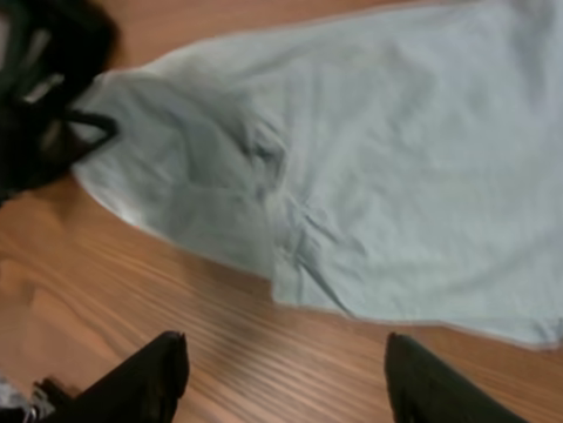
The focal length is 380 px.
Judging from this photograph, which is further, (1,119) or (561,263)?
(1,119)

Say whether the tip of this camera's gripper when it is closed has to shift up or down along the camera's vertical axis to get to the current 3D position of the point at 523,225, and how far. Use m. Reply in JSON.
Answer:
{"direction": "up", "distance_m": 0.026}

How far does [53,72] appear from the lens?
44.0cm

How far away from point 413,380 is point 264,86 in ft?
0.998

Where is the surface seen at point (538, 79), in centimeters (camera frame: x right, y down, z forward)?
(15.7, -8.0, 22.7)

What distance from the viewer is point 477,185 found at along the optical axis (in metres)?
0.245

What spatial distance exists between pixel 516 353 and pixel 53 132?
1.185ft

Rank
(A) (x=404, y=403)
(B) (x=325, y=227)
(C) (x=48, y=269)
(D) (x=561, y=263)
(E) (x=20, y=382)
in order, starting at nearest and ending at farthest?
1. (A) (x=404, y=403)
2. (D) (x=561, y=263)
3. (B) (x=325, y=227)
4. (C) (x=48, y=269)
5. (E) (x=20, y=382)

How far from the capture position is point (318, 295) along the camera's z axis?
1.009ft

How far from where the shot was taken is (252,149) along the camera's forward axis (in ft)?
1.134

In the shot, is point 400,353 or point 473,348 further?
point 473,348

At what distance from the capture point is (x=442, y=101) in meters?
0.257

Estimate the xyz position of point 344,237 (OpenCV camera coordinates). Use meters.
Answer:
(0.049, 0.020, 0.296)

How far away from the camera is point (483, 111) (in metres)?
0.243

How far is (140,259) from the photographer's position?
0.432 m

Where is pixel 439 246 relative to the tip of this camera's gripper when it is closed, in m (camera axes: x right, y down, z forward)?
(0.107, -0.011, 0.163)

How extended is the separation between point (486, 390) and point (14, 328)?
2.182ft

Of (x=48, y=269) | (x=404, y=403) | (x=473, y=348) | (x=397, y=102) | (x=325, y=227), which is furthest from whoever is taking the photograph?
(x=48, y=269)

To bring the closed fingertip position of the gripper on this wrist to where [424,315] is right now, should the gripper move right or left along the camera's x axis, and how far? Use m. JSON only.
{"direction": "right", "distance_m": 0.098}

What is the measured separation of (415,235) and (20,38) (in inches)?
18.09

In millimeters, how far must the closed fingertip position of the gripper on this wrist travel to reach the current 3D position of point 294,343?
237

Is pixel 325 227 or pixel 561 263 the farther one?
pixel 325 227

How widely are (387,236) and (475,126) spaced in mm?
94

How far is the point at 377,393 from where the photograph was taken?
0.918 ft

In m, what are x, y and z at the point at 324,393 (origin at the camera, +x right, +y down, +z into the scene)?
(0.034, 0.145, 0.303)

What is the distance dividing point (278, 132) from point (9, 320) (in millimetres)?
570

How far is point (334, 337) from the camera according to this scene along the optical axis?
29.9cm
